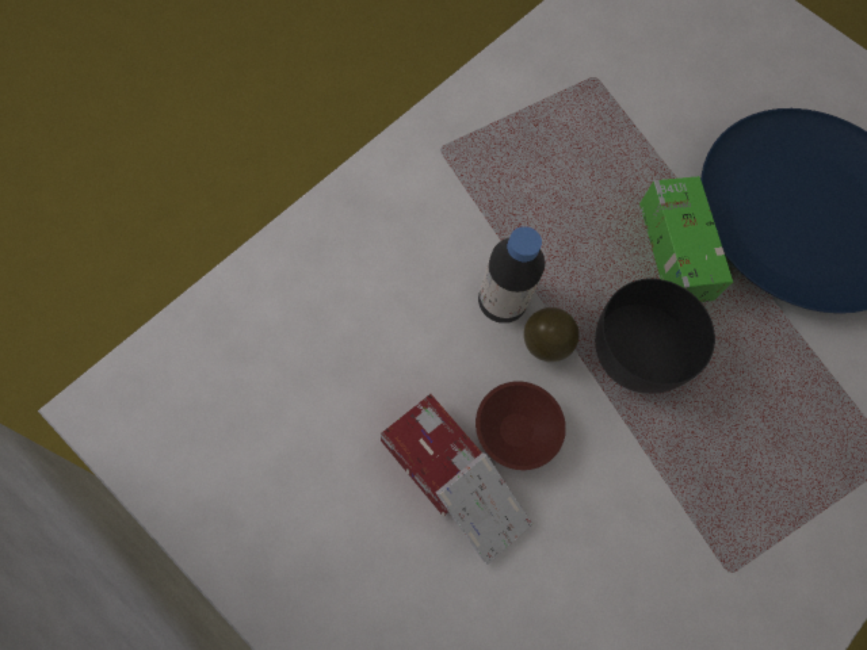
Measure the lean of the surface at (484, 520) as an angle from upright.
About 61 degrees

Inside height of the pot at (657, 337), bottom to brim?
About 5 centimetres

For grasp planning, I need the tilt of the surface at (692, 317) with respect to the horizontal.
About 84 degrees

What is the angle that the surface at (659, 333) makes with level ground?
About 0 degrees

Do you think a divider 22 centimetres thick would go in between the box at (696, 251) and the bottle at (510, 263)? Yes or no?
No

